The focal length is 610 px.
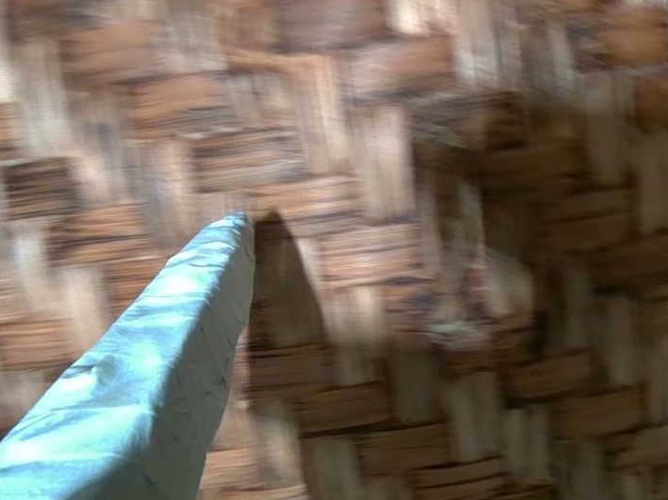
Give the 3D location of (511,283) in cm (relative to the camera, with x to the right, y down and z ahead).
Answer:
(4.2, 0.8, 14.1)

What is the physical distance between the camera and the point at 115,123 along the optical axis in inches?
5.83

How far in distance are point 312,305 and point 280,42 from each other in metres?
0.06

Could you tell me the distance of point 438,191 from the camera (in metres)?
0.14

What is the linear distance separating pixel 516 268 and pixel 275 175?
6.0cm

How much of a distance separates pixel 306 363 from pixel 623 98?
97 millimetres

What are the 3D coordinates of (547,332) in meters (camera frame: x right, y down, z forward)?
(0.051, 0.020, 0.142)

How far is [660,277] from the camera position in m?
0.14

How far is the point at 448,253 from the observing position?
14.1 cm

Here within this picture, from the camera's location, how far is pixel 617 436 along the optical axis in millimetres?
147

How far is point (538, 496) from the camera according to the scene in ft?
0.50

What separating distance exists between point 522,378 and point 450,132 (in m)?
0.06

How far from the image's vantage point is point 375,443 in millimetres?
153

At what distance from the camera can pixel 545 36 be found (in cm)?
13.0

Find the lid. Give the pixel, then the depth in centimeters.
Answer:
(411, 87), 13.5 centimeters
